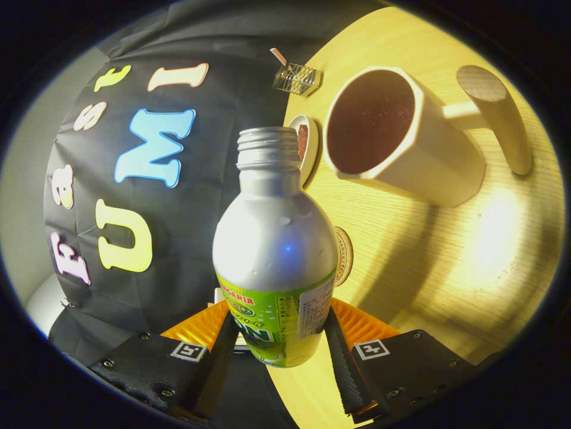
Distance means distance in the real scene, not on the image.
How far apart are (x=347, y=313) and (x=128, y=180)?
30.04 inches

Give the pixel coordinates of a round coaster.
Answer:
(343, 255)

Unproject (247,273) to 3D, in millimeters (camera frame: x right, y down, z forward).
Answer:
(-15, 27, 74)

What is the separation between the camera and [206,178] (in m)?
0.609

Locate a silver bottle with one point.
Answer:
[276, 250]

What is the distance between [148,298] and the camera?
0.580m

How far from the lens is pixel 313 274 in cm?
7.8

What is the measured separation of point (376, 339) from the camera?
0.243 ft

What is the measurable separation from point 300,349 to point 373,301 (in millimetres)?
107

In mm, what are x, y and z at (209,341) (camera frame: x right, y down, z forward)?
(-40, 76, 75)

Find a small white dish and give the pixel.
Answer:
[306,143]

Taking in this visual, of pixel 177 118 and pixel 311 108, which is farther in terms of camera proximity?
pixel 177 118

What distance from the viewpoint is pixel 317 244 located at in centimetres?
8.0

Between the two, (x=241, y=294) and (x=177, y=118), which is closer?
(x=241, y=294)

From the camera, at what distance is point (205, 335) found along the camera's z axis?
8.1cm

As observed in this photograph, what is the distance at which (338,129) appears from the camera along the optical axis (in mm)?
110

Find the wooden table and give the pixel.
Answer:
(466, 262)

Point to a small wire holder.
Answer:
(298, 77)

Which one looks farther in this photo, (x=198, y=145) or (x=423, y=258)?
(x=198, y=145)

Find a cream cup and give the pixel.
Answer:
(401, 137)

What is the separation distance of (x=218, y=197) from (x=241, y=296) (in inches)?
23.49

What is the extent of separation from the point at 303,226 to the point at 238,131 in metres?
0.657

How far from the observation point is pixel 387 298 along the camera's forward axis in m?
0.156
